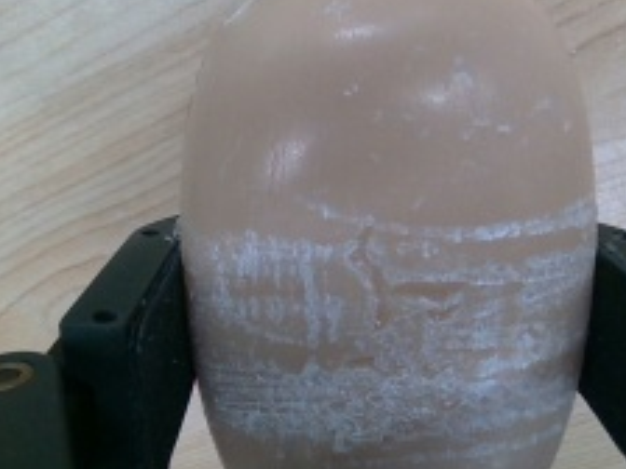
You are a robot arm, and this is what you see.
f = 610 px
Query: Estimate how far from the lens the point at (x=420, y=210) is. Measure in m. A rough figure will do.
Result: 0.07 metres.
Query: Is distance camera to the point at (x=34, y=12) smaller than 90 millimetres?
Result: No.
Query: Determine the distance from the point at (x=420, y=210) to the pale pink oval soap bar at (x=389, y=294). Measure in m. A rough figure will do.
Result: 0.01 metres.
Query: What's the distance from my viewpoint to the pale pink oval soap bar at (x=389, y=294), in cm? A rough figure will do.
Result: 7 centimetres.
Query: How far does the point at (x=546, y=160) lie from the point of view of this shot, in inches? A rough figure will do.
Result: 3 inches.
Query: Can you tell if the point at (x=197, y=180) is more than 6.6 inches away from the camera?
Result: No.
